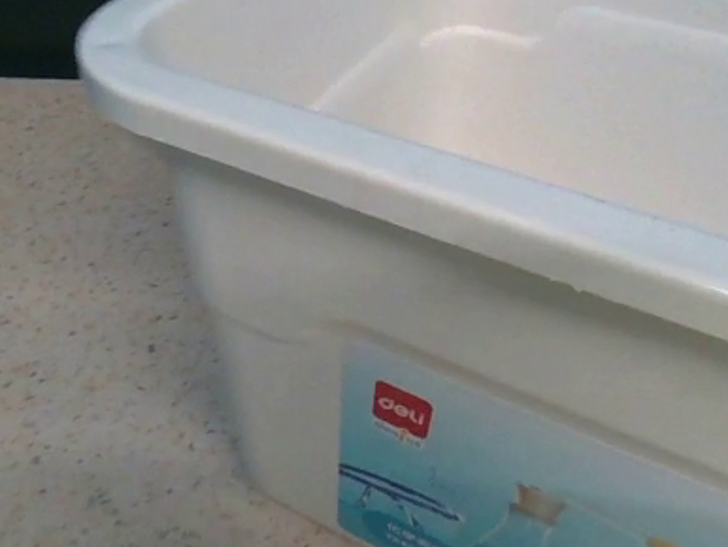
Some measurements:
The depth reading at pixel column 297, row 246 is 156 mm.
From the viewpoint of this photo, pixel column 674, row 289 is 108 mm away.
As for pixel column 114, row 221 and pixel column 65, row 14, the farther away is pixel column 65, row 14.
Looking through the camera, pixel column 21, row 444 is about 273 mm away.
